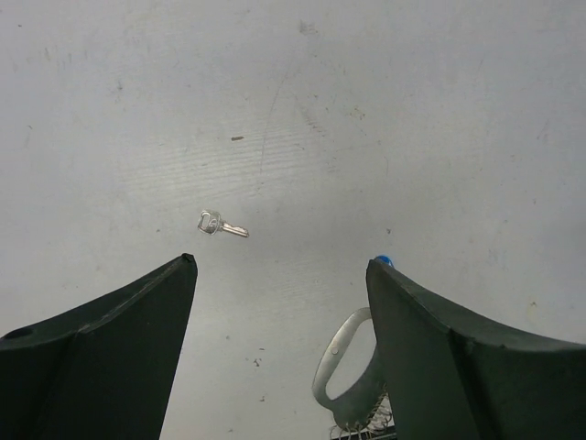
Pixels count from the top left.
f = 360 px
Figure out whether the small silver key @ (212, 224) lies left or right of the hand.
Left

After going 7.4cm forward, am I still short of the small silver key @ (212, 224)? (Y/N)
Y

